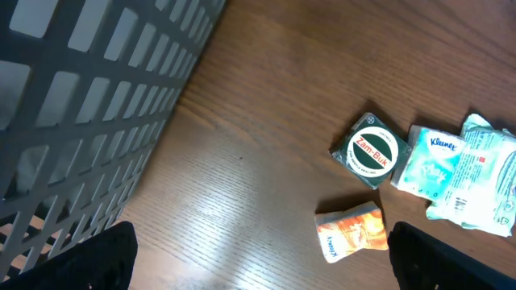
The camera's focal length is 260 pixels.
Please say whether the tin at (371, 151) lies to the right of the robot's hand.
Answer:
Yes
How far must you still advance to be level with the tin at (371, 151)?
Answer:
18.4 cm
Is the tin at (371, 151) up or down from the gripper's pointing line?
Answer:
Down
